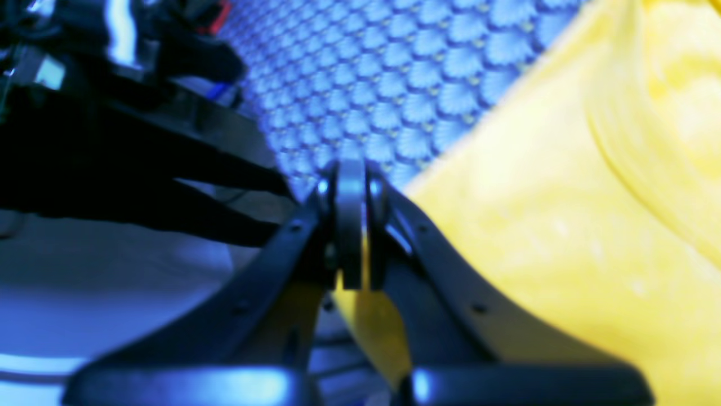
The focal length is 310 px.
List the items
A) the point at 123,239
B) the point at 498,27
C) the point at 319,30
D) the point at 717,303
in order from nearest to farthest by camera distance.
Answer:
the point at 717,303 → the point at 498,27 → the point at 319,30 → the point at 123,239

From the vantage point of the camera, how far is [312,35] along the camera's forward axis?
32.7 centimetres

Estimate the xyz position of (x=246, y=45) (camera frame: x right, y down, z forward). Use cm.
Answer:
(-15.6, -21.4, 41.9)

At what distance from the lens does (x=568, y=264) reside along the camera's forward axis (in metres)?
0.138

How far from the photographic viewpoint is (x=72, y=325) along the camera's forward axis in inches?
46.69

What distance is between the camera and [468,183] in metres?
0.175

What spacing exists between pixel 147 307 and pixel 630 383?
1.730 m

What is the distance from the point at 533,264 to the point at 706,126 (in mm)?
86

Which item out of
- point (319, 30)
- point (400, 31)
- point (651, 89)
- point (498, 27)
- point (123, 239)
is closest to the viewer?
point (651, 89)

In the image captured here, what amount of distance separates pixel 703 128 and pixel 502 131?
0.078 metres

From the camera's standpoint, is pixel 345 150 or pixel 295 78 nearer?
pixel 345 150

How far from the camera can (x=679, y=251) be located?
117 mm

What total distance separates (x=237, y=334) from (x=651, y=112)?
17.8cm

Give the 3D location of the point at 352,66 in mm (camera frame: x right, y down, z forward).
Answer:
(-8, -121, 275)

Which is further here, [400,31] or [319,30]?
[319,30]

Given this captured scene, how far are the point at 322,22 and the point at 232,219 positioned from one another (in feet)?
2.814

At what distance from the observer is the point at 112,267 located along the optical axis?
4.582ft

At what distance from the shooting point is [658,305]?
0.117m

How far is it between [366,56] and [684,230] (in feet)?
0.772

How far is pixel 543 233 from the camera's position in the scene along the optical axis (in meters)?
0.146

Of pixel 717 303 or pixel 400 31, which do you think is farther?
pixel 400 31

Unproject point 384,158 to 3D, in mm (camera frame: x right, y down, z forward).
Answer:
(17, -33, 226)

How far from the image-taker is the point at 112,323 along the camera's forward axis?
1.268 metres
